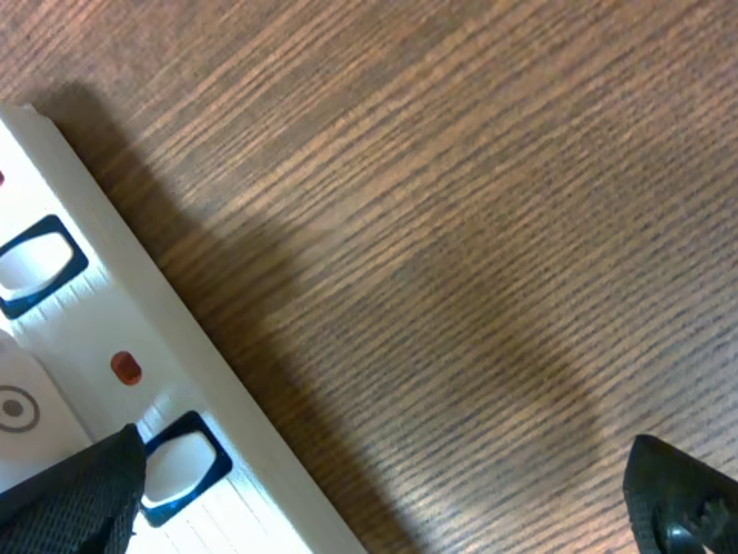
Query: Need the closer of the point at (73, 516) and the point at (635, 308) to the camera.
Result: That's the point at (73, 516).
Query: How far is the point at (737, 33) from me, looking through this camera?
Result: 9.4 centimetres from the camera.
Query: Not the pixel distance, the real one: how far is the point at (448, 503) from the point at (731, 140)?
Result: About 9.7 centimetres.
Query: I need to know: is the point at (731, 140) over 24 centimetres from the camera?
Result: no
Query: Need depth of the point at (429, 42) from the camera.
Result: Maybe 10.8 centimetres.
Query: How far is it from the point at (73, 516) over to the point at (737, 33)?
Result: Roughly 14.5 centimetres in a straight line.
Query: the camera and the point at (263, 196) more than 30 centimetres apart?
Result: no
